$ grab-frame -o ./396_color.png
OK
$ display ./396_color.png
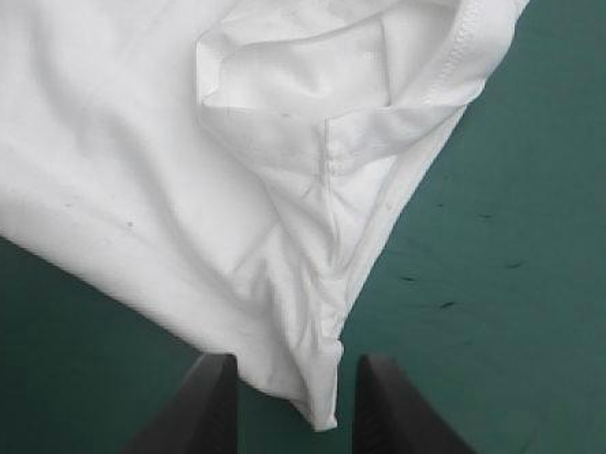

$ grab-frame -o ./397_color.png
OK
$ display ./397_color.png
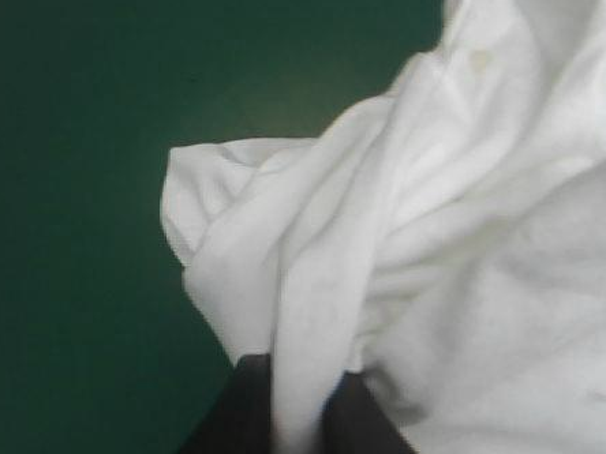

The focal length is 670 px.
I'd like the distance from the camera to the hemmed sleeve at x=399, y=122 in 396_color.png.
27.1 centimeters
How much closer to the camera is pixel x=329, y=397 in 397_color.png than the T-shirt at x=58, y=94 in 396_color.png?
19.4 centimeters
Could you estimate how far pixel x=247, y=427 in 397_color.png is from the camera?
9.1 centimeters
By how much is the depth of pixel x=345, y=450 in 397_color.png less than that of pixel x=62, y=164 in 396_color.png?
20.2 centimeters
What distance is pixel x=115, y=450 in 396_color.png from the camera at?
27.4 centimeters
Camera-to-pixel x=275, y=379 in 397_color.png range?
10.6 centimeters
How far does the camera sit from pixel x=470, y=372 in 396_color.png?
27.7 centimeters
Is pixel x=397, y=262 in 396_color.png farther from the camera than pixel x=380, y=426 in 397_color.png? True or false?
True
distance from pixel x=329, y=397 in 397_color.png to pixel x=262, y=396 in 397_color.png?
1.0 centimeters
